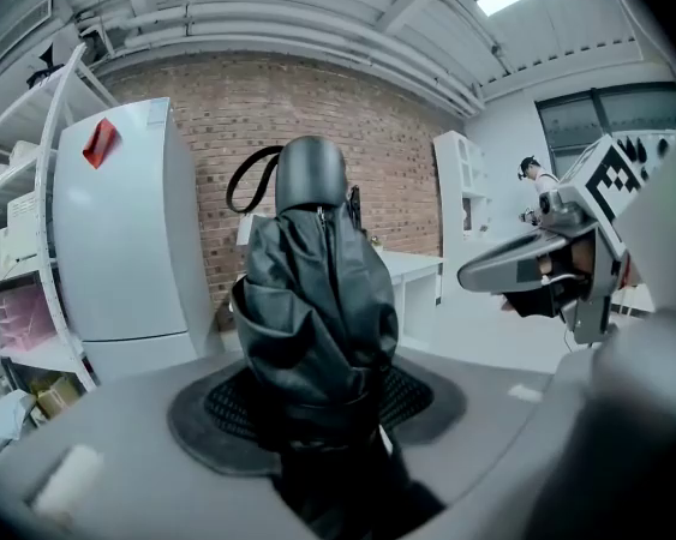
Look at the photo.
Find which of the spot at x=471, y=192 and the spot at x=333, y=94 lies farther from the camera.
[A] the spot at x=333, y=94
[B] the spot at x=471, y=192

[B] the spot at x=471, y=192

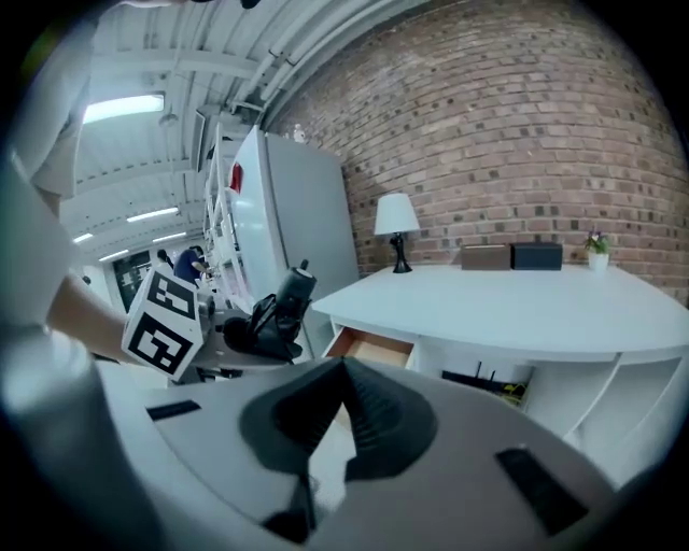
Find which of the spot at x=226, y=161 and the spot at x=468, y=174 lies farther from the camera.
[A] the spot at x=468, y=174
[B] the spot at x=226, y=161

[B] the spot at x=226, y=161

